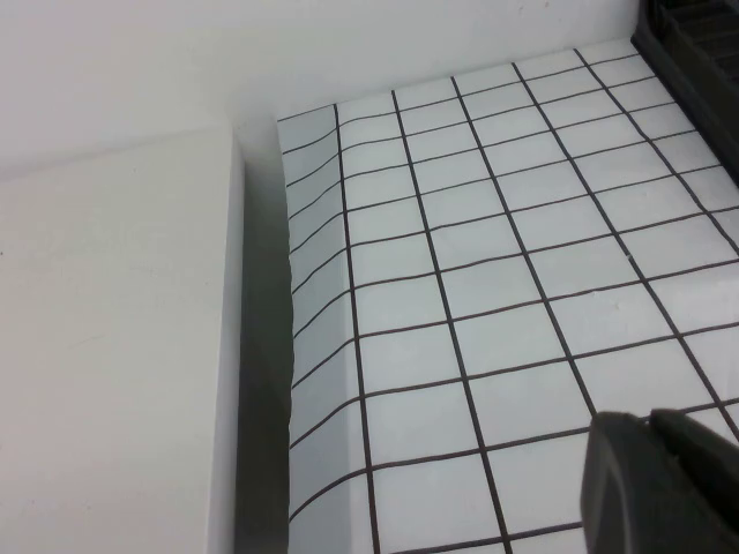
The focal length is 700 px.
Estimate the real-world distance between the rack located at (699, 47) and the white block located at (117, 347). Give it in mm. 423 millimetres.
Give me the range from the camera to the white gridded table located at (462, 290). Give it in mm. 394 millimetres.
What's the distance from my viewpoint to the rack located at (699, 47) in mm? 481 millimetres.
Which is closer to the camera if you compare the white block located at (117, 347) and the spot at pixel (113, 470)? The spot at pixel (113, 470).
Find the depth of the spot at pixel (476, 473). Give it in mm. 316 millimetres.
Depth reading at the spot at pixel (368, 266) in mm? 422 millimetres.
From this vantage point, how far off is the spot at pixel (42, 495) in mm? 331 millimetres.
